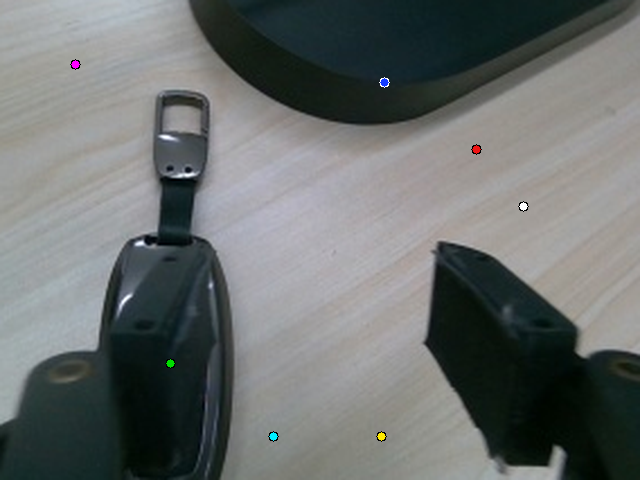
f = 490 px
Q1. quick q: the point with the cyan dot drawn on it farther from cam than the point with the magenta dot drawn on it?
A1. No.

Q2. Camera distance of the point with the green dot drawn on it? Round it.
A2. Around 7 cm.

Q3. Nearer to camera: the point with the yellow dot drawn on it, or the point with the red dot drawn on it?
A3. The point with the yellow dot drawn on it.

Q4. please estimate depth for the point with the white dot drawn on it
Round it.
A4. Around 23 cm.

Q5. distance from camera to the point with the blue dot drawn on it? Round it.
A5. Around 19 cm.

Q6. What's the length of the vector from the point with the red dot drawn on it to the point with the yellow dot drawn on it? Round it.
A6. Around 13 cm.

